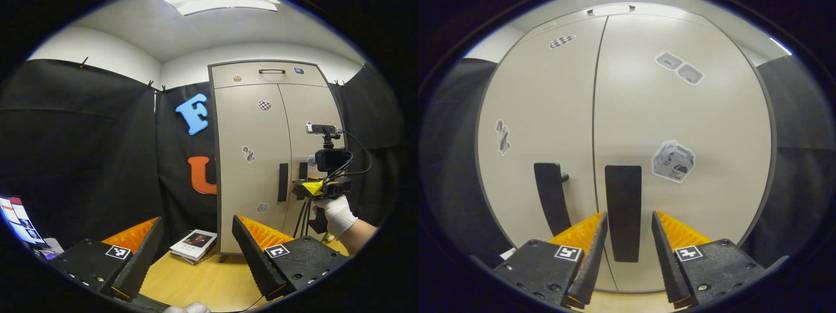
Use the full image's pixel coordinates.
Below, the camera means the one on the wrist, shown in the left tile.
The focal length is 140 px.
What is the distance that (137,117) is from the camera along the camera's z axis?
0.830 metres

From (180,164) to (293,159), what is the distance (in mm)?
762

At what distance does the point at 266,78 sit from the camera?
0.440 m

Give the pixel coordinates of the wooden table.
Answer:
(202, 282)

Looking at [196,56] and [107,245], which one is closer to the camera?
[107,245]

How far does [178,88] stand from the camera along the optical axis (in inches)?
40.19

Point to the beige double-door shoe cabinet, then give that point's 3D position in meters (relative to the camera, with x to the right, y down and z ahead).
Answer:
[253,130], at (0.157, -0.103, 0.457)

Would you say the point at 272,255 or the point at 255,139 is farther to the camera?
the point at 255,139

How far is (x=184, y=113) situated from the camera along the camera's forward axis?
0.994 m

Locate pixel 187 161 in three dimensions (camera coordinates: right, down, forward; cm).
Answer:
(-15.8, 4.4, 99.3)

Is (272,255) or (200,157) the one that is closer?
(272,255)

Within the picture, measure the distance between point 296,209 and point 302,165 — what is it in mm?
189

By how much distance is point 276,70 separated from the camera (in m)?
0.424

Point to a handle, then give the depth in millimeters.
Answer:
(272, 71), 430 millimeters

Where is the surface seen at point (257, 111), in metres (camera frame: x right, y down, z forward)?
(0.175, -0.180, 0.453)

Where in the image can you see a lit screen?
(16,217)

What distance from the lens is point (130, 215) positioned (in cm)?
70.1

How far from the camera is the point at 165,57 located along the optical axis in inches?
54.66

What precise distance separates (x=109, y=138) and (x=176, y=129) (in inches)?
19.65

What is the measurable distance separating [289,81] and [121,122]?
924 millimetres

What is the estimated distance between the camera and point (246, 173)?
0.465m
